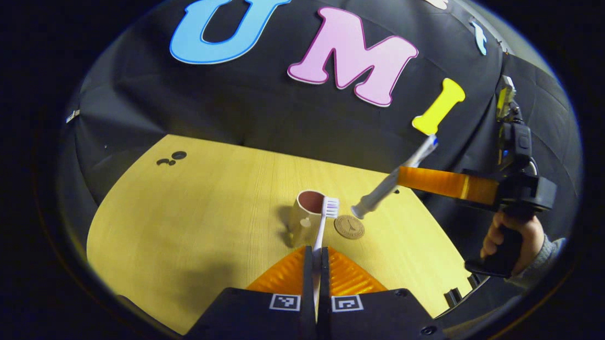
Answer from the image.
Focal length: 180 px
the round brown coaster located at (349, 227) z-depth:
437 mm
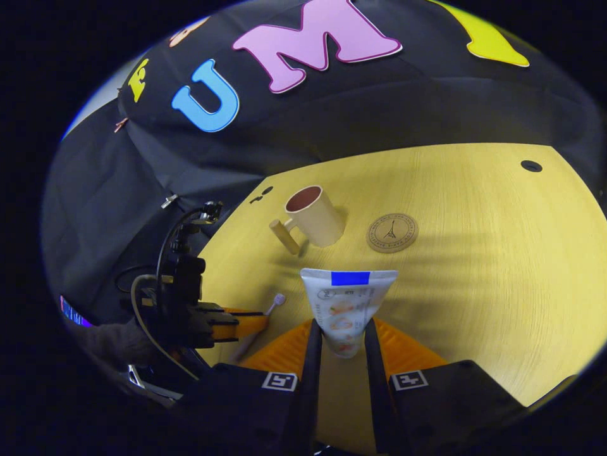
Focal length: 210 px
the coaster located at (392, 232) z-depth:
306 mm
